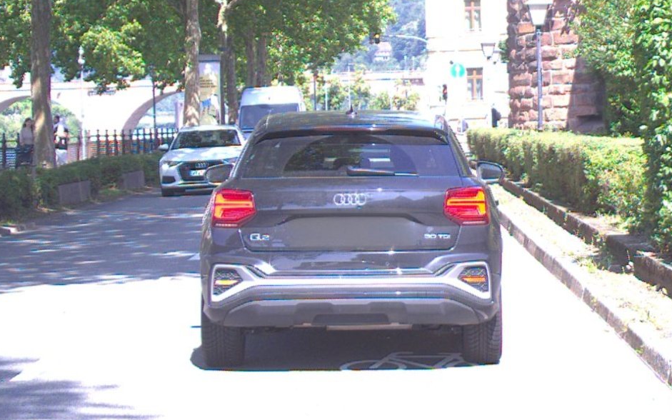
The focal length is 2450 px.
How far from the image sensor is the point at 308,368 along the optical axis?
14277 mm

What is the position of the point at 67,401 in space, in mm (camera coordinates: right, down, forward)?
(-1378, 979, 12713)

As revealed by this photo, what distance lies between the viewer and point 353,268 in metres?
13.6

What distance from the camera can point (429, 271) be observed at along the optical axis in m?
13.6

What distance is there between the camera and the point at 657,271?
20.3 meters

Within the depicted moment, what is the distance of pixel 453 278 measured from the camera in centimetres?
1364

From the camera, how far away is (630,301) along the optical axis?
1759cm

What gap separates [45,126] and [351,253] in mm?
50586

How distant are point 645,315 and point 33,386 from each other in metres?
4.56

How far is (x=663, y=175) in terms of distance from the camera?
23005 mm

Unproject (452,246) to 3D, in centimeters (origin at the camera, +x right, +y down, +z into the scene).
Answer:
(65, 20, 1361)

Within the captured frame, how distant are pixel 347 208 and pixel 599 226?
13.6 meters

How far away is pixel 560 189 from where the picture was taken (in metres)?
35.3

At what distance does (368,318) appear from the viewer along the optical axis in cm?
1368

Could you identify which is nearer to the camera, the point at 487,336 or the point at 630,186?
the point at 487,336

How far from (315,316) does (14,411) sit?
6.41ft

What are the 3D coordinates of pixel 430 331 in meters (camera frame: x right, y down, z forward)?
(0.54, 0.69, 13.89)

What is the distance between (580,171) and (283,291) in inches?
773

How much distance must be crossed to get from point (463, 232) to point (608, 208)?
49.5ft
